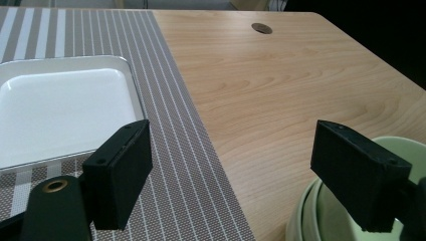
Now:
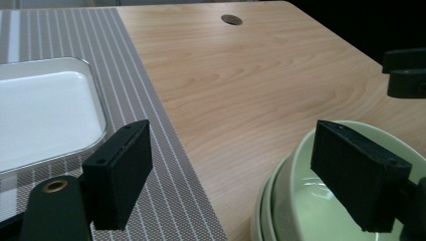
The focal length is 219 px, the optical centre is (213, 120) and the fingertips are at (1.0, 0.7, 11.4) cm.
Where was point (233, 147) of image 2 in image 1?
[264, 154]
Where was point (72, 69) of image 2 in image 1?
[112, 67]
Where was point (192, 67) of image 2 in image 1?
[224, 73]
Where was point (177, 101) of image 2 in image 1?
[209, 105]
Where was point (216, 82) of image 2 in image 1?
[247, 89]
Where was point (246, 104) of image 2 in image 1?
[277, 113]
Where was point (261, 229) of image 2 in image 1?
[303, 236]
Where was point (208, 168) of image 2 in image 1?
[239, 173]
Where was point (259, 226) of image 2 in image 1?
[301, 234]
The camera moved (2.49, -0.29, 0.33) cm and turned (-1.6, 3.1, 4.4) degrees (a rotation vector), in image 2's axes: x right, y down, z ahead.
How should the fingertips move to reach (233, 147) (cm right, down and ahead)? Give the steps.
Same point in image 1: (264, 154)
Lens distortion: small
Without the rotation = (264, 154) rotated by (1.6, -3.1, -4.4) degrees = (254, 144)
Shift in x = 254 − 233 = 21 px
Pixels from centre = 254 − 213 = 41 px
Depth = (focal length × move right − pixels from centre × move ahead) / shift = (219 × 2.49 − 41 × 0.33) / 21 = (545.31 − 13.53) / 21 = 531.78 / 21 = 25.3 cm
Right of the camera = (x − centre x) × depth / focal length = (233 − 213) × 25.3 / 219 = 2.3 cm
Down from the camera = (y − centre y) × depth / focal length = (147 − 120) × 25.3 / 219 = 3.1 cm
From the fingertips = (right, down, depth) − fingertips = (2.3, 3.1, 25.3) − (1.0, 0.7, 11.4) = (1.3, 2.4, 13.9) cm
Between the fingers? no
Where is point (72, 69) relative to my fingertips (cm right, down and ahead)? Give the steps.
Same point in image 1: (112, 67)
Lens distortion: small
Without the rotation = (112, 67) rotated by (1.6, -3.1, -4.4) degrees = (92, 68)
Shift in x = 92 − 72 = 20 px
Pixels from centre = 92 − 213 = -121 px
Depth = (focal length × move right − pixels from centre × move ahead) / shift = (219 × 2.49 − (-121) × 0.33) / 20 = (545.31 − (-39.93)) / 20 = 585.24 / 20 = 29.3 cm
Right of the camera = (x − centre x) × depth / focal length = (72 − 213) × 29.3 / 219 = -18.9 cm
Down from the camera = (y − centre y) × depth / focal length = (69 − 120) × 29.3 / 219 = -6.8 cm
From the fingertips = (right, down, depth) − fingertips = (-18.9, -6.8, 29.3) − (1.0, 0.7, 11.4) = (-19.9, -7.5, 17.9) cm
Between the fingers? no
